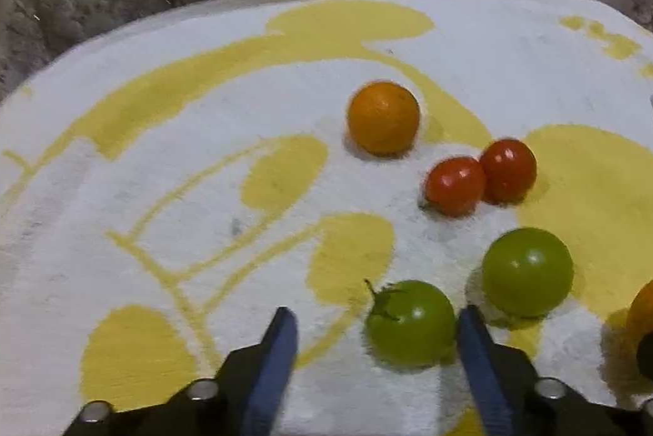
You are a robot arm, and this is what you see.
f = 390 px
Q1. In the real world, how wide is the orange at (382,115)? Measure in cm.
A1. 3.7 cm

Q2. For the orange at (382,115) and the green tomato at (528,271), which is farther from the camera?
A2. the orange

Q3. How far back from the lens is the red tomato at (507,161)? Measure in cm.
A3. 16.6 cm

